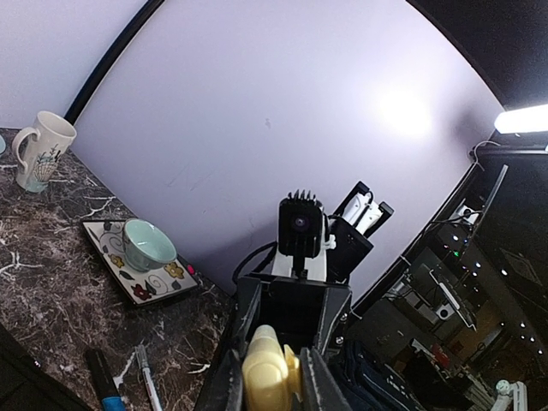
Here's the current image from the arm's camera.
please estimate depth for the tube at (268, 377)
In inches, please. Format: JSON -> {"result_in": 2.9}
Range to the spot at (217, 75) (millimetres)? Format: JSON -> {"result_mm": 711}
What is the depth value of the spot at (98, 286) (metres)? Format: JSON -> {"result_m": 0.418}
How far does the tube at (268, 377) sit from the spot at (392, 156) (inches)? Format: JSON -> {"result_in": 28.4}
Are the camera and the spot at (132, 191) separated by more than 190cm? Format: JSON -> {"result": false}
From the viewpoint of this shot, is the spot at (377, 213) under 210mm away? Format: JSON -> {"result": false}
